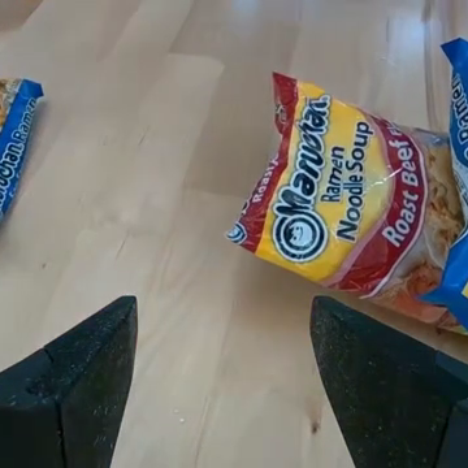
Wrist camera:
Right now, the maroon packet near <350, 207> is 103 mm from the gripper tips.
